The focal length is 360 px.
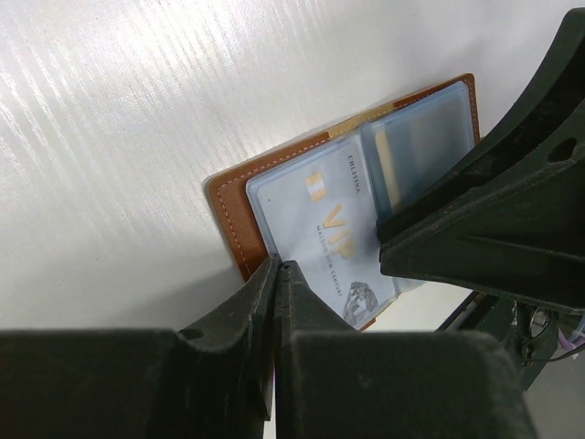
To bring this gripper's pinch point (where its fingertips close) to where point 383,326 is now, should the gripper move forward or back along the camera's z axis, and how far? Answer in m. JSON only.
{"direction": "forward", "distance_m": 0.057}

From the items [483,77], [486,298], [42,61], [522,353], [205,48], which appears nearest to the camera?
[42,61]

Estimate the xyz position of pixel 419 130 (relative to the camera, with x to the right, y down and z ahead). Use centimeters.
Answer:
(6.2, -4.6, 17.7)

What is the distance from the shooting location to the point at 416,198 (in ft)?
0.56

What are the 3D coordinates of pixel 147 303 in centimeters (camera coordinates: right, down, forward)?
(-5.4, 2.9, 12.9)

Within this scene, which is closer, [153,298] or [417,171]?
[153,298]

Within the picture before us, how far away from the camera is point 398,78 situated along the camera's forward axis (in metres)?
0.18

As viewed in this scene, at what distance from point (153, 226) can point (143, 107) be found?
4.0 centimetres

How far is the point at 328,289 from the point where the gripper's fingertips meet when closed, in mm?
30

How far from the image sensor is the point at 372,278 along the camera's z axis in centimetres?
18.0

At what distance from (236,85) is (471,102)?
14.3 cm

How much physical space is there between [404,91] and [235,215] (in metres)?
0.11

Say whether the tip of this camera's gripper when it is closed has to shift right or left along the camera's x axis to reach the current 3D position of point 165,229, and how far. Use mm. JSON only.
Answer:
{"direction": "left", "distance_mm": 40}

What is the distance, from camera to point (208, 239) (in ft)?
0.46

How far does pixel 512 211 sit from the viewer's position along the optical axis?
0.437ft

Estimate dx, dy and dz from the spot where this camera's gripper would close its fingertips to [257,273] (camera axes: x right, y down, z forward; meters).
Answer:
(-0.007, -0.002, -0.025)

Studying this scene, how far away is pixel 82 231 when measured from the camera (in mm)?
114

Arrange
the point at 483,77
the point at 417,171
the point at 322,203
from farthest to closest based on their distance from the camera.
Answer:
the point at 483,77, the point at 417,171, the point at 322,203

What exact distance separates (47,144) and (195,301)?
7.3cm

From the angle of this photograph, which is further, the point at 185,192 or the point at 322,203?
the point at 322,203

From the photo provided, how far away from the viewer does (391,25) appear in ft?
0.56

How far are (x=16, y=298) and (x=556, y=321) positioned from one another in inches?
16.48

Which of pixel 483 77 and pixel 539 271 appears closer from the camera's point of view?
pixel 539 271

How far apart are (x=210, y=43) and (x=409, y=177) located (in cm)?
11.0

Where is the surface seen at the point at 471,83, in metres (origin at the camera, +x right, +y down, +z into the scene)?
(0.104, -0.082, 0.208)

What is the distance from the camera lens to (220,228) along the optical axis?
14.0 centimetres

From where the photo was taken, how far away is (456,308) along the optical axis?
0.827 feet
